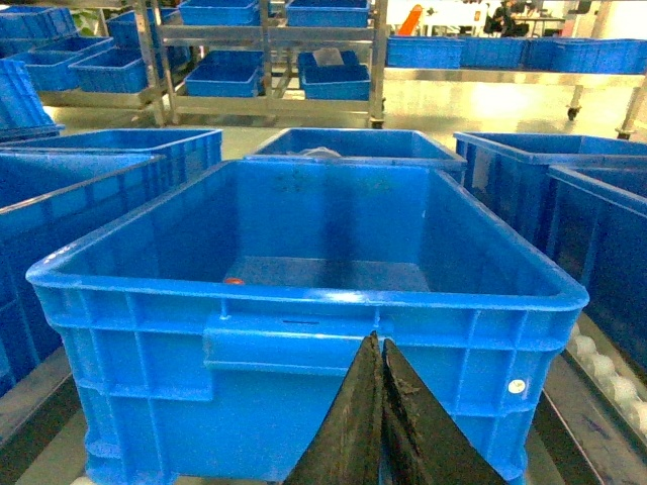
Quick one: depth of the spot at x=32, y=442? Depth: 12.8 inches.
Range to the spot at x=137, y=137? About 42.6 inches from the camera.
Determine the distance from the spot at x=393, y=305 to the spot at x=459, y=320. About 1.5 inches.
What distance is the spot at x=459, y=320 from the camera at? 8.9 inches from the camera.
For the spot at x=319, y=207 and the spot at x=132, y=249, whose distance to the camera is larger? The spot at x=319, y=207 is the more distant one.
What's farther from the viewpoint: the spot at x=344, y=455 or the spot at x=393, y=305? That would be the spot at x=393, y=305.
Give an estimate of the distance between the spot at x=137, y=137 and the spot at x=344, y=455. ~46.9 inches
